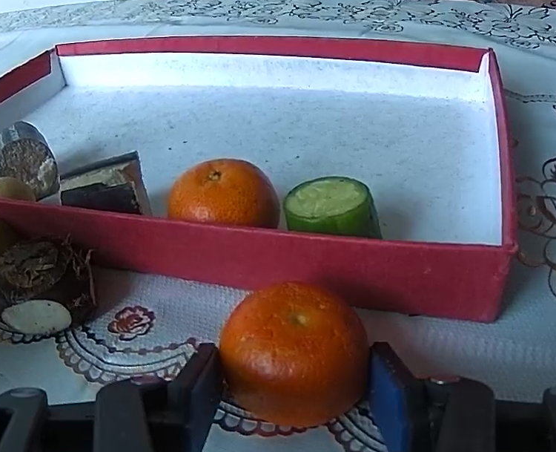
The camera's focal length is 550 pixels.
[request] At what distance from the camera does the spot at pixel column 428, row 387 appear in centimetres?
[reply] 9.8
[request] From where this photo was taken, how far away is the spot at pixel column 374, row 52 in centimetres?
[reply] 31.9
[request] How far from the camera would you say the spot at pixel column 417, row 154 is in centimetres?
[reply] 27.0
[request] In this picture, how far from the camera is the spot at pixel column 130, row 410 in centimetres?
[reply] 8.3
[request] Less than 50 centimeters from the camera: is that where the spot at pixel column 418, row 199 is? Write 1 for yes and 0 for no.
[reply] 1
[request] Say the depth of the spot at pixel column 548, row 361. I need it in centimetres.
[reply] 16.1
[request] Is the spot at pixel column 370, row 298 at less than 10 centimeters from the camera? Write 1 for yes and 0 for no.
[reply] 0
